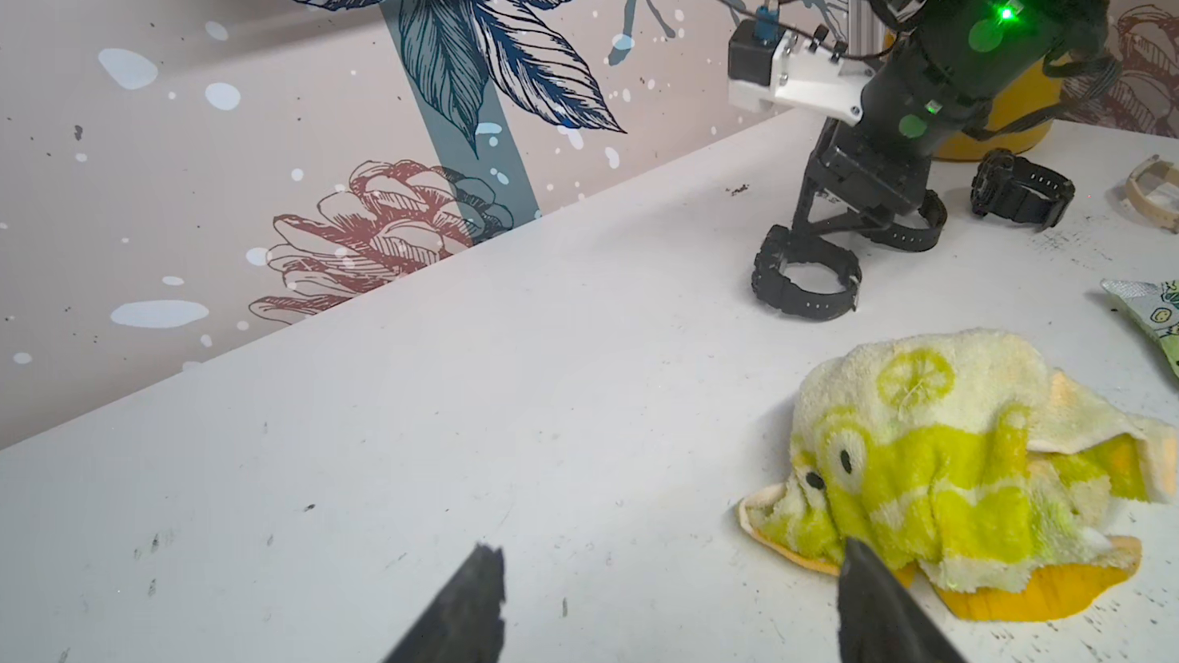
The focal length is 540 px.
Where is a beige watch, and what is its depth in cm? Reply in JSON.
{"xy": [1157, 169], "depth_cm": 44.7}
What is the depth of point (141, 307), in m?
0.49
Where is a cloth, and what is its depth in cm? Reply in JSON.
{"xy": [965, 459], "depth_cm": 21.4}
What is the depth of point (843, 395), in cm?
25.8
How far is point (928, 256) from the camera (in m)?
0.44
